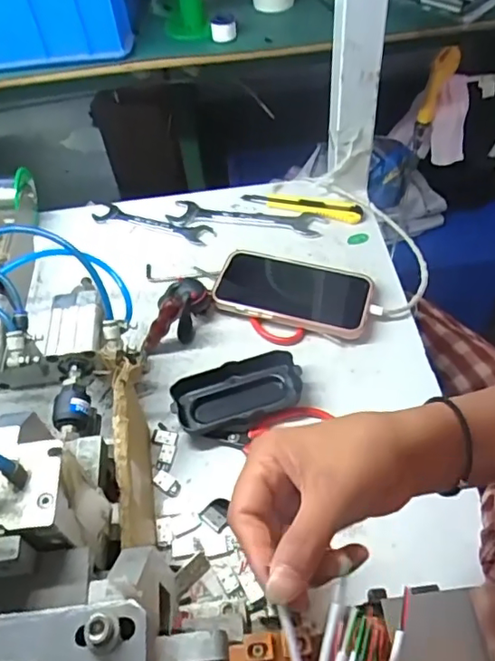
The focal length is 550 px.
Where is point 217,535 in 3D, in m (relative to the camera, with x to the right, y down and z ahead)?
(-0.023, 0.153, 0.430)

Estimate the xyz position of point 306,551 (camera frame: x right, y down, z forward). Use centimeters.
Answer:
(2.6, 9.9, 25.8)

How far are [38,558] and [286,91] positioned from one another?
78.6 centimetres

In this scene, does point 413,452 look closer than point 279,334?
Yes

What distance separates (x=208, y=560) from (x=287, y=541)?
18.2cm

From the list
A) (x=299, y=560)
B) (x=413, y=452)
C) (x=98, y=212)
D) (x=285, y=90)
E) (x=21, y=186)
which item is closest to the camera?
(x=299, y=560)

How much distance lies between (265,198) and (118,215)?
0.577 feet

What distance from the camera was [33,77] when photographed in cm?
60.1

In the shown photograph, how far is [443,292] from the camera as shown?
1089 millimetres

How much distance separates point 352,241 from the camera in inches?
23.39

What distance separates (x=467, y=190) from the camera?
1055 millimetres

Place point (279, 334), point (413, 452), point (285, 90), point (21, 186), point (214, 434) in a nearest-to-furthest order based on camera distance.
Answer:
point (413, 452) < point (214, 434) < point (279, 334) < point (21, 186) < point (285, 90)

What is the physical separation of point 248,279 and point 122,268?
0.142 m

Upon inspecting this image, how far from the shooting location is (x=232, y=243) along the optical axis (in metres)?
0.610

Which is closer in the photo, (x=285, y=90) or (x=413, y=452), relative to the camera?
(x=413, y=452)

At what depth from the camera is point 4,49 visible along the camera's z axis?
57.5 cm

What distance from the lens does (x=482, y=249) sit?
1.048 m

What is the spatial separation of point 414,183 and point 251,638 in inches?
35.60

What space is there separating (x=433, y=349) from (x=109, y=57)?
482 mm

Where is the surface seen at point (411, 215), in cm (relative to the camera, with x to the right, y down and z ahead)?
(30.2, -21.4, 101.3)

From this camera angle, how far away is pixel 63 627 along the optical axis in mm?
213

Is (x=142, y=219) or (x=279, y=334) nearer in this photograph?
(x=279, y=334)

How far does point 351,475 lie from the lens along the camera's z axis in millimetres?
274
